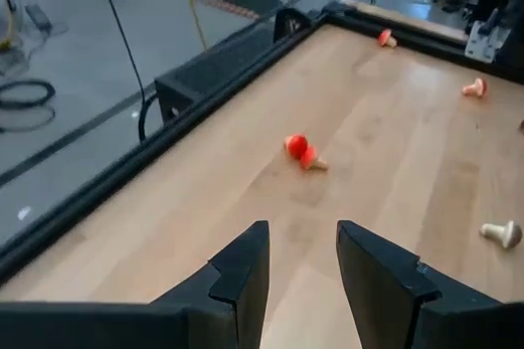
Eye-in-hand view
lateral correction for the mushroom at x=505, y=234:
right
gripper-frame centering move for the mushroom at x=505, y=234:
right: 0.229 m, then down: 0.108 m
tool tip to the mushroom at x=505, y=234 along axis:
0.201 m
